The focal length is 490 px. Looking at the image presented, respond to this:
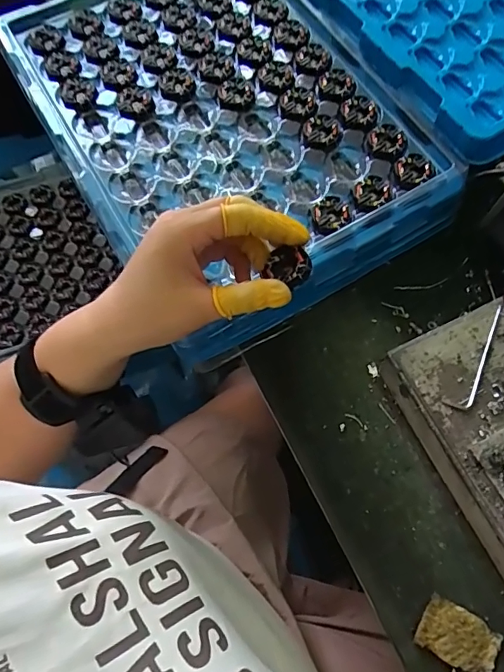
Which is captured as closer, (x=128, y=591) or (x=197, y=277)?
(x=128, y=591)

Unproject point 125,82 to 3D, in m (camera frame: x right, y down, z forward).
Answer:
(-0.110, -0.224, 0.466)

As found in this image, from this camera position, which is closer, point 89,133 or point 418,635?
point 418,635

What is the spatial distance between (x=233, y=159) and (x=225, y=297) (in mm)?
179

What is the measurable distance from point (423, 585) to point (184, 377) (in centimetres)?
68.4

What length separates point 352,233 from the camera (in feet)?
1.234

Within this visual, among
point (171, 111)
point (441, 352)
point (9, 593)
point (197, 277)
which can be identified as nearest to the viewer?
point (9, 593)

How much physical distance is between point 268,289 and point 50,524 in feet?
0.584

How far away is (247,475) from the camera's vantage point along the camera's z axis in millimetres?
601

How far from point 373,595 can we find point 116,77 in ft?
1.586

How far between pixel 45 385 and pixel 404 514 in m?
0.269

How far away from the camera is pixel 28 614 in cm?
22.4

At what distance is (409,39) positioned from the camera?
43.8cm

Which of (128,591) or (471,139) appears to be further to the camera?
(471,139)

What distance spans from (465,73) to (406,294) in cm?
18.9

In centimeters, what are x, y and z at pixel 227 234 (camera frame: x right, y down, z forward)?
(-1.3, -6.0, 30.2)

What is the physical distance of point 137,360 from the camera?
687 millimetres

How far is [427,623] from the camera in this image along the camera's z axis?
30.8cm

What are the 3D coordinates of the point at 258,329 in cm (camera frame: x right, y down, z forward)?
(0.6, -0.4, 39.5)

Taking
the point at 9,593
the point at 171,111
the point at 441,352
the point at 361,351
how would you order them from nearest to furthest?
the point at 9,593, the point at 441,352, the point at 361,351, the point at 171,111

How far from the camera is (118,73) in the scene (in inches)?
18.59

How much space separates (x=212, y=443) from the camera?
0.619m

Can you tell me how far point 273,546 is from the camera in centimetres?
58.5
